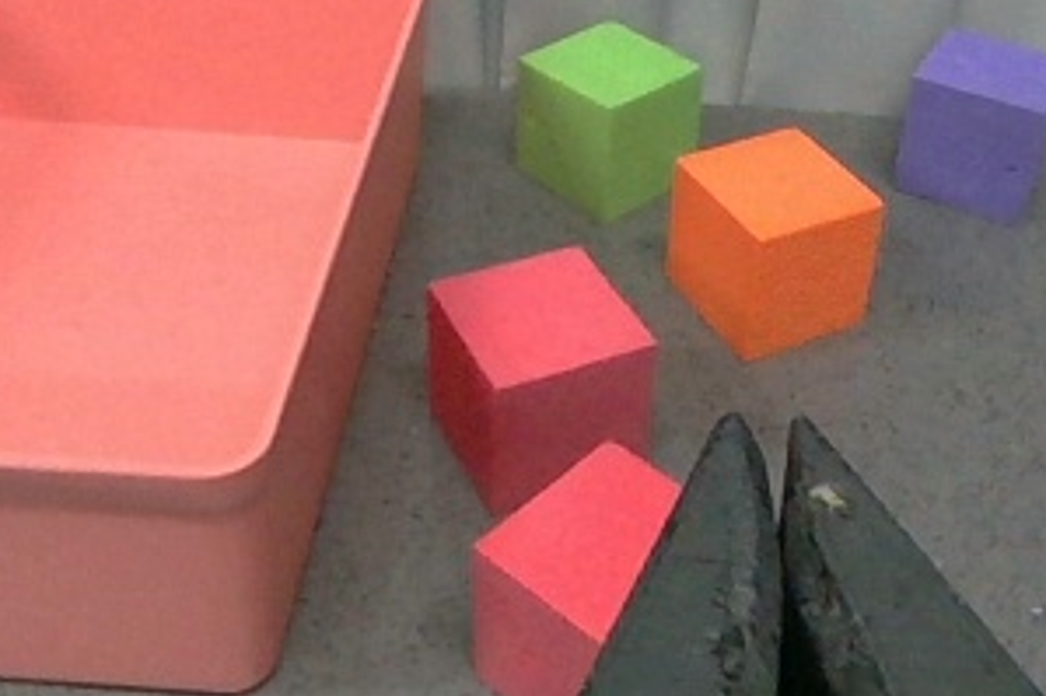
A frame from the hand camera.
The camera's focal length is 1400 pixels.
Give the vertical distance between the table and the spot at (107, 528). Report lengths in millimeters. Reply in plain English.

Its height is 77 mm.

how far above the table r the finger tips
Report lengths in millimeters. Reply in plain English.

The drop is 275 mm.

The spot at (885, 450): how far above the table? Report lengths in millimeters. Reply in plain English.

It's 0 mm up.

